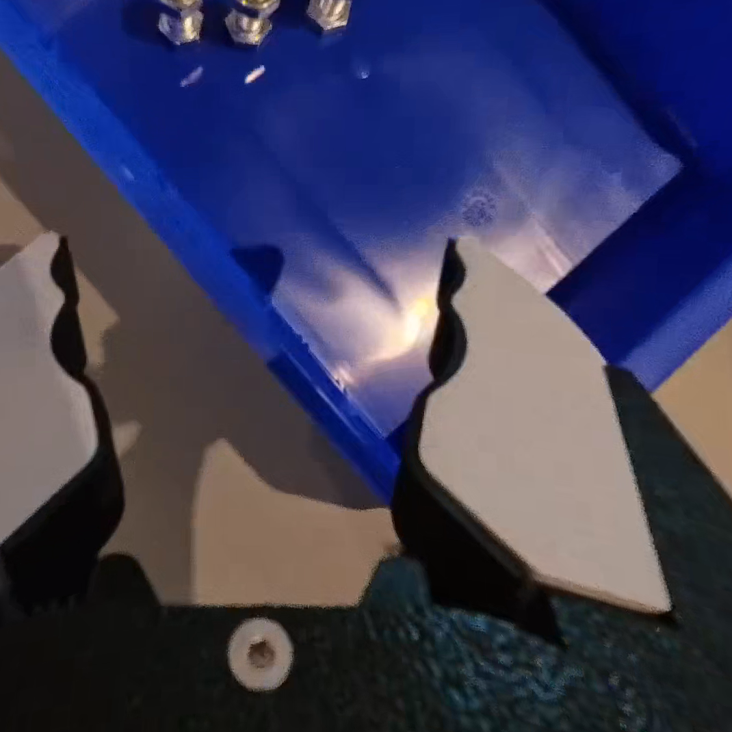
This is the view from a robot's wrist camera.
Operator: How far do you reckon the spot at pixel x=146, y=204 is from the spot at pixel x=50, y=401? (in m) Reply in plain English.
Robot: The spot at pixel x=146, y=204 and the spot at pixel x=50, y=401 sit about 0.055 m from each other.
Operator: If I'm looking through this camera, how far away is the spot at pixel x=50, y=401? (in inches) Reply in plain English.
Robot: The spot at pixel x=50, y=401 lies at roughly 2.9 in from the camera.
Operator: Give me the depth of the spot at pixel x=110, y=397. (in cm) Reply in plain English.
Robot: The spot at pixel x=110, y=397 is at a depth of 7.6 cm.
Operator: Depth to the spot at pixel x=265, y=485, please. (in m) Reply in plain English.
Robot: The spot at pixel x=265, y=485 lies at roughly 0.226 m from the camera.
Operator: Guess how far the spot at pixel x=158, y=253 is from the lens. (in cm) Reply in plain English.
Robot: Along the camera's viewing axis, the spot at pixel x=158, y=253 is 20.2 cm out.
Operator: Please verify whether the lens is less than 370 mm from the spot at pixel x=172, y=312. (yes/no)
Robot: yes
